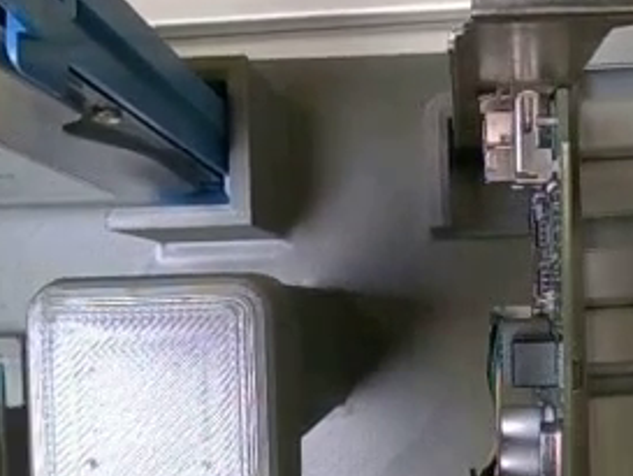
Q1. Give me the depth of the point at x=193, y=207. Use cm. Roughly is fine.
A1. 22cm.

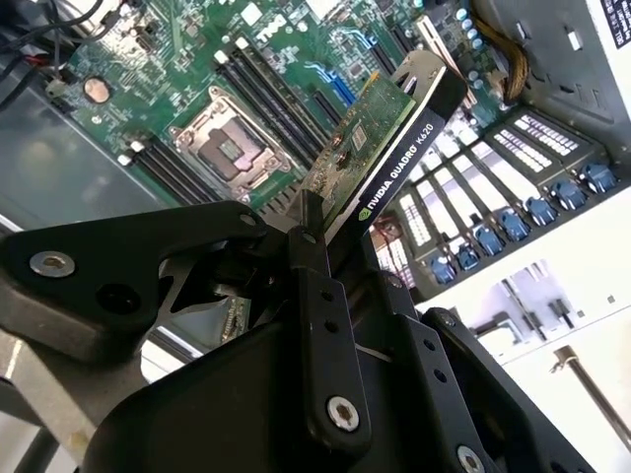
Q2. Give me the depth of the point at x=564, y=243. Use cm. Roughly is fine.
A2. 25cm.

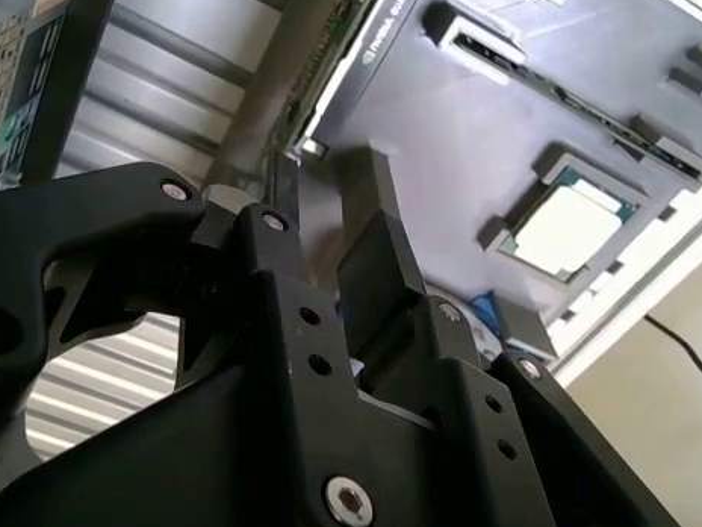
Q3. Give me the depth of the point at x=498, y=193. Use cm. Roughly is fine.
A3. 31cm.

